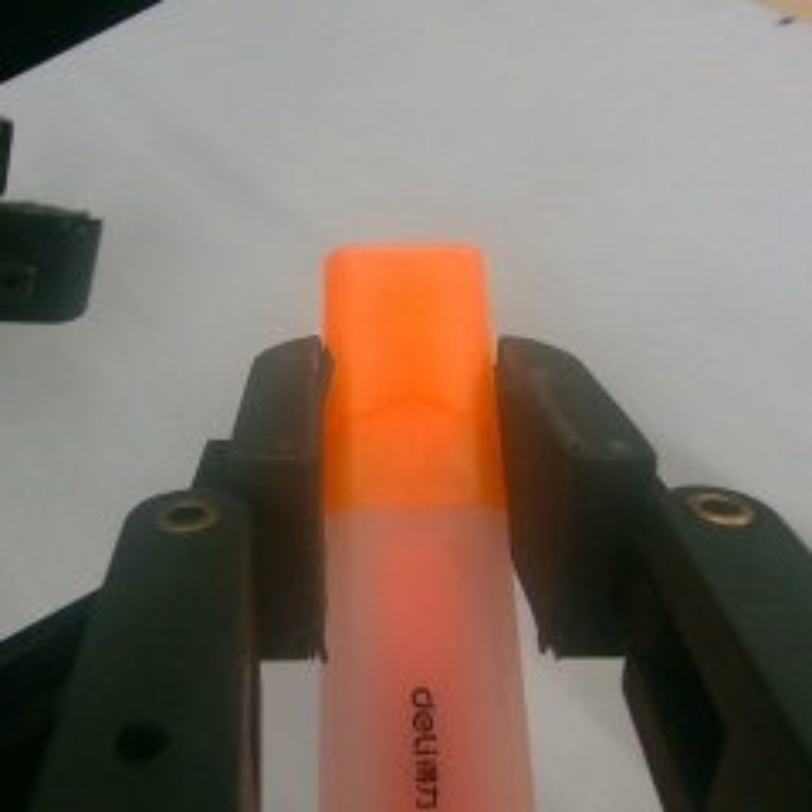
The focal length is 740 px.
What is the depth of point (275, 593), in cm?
7.7
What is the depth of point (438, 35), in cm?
29.6
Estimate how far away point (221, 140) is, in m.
0.27
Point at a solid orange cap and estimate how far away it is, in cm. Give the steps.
Location: (411, 407)
Edge pixels: (333, 378), (492, 375)
Span in the image = sqrt((492 - 333)**2 + (378 - 375)**2) = 159 px
Actual span ~ 1.9 cm
Distance from the camera = focal length * actual span / span in the image = 740 * 1.9 / 159 = 8.8 cm
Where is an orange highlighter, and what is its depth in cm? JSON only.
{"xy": [424, 718], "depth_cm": 7.2}
